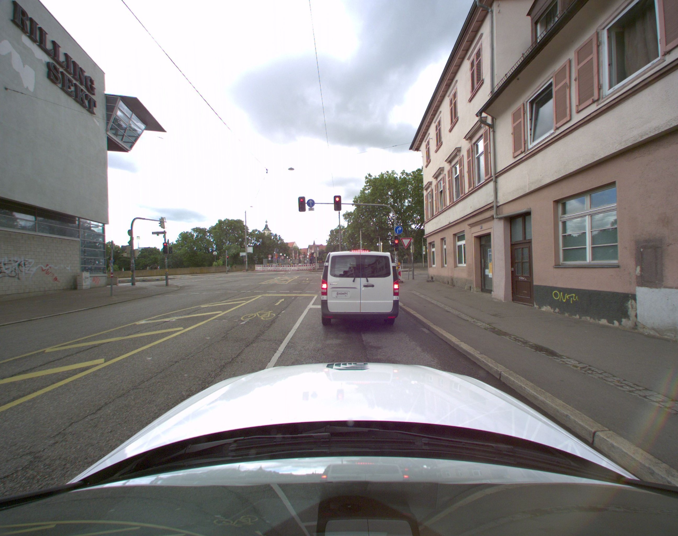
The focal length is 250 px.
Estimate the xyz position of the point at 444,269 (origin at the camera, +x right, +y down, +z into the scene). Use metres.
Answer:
(6.30, 0.21, 15.88)

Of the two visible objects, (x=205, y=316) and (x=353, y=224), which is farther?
(x=353, y=224)

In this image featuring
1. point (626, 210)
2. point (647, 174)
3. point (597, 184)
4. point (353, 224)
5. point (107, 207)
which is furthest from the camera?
point (353, 224)

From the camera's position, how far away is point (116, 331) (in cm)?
611

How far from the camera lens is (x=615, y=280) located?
5501mm

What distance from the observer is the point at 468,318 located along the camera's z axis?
6995 millimetres

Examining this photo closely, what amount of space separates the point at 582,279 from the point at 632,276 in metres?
1.10

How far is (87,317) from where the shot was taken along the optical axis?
27.9 feet

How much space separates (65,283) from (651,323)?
2588cm

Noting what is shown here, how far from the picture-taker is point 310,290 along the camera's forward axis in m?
14.0

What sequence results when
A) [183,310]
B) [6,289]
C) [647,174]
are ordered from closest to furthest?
[647,174] → [183,310] → [6,289]

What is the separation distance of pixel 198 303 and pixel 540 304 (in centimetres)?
1208

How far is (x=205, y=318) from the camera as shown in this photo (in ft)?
24.3

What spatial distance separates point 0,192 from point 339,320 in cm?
1696

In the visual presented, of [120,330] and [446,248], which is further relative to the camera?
[446,248]

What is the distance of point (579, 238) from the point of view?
6.54 meters

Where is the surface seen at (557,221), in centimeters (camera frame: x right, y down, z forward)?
(595, -123, 708)

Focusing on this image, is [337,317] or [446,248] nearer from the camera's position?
[337,317]

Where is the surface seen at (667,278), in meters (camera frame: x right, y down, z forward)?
(5.91, 0.22, 4.62)

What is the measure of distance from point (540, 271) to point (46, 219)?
966 inches

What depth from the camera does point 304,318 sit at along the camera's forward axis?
7.32m

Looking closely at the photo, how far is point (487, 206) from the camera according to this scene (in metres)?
10.0

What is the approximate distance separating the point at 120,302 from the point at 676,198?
18.2 meters
